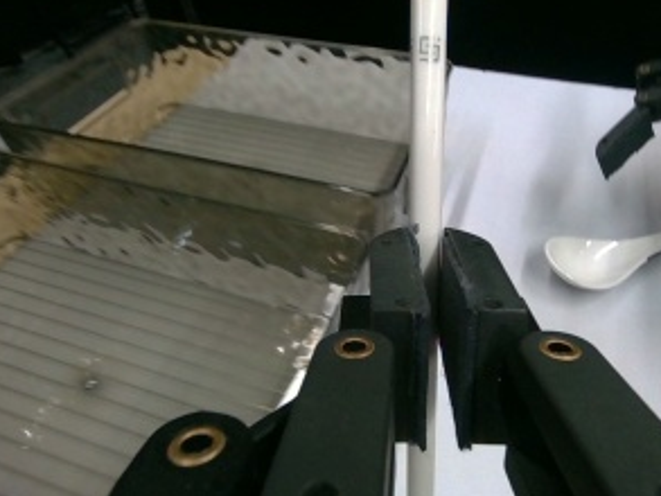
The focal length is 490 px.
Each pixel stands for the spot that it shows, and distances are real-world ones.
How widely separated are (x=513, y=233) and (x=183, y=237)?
20.4 centimetres

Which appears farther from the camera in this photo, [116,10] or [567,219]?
[116,10]

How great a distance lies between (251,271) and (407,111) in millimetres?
182

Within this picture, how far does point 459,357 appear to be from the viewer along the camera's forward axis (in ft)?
0.265

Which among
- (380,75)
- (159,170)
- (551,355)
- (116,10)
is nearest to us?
(551,355)

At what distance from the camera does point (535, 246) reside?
1.000 ft

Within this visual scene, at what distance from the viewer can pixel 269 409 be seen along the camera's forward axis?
0.247 metres

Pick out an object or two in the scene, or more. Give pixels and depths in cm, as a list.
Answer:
- stick [425,138]: 9.6 cm

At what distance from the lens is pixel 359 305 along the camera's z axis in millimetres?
90

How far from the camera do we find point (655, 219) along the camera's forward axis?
31.2 cm

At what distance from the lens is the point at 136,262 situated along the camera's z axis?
320mm

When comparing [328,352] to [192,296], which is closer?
[328,352]

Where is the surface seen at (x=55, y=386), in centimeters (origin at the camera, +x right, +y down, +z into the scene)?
(-14.1, 7.1, 26.9)

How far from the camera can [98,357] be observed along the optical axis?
27.8 cm

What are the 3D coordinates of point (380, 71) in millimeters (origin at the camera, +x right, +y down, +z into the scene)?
(37, -130, 356)

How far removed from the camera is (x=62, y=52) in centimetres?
210.4

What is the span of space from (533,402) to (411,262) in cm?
3.5

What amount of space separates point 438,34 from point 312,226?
14.2cm
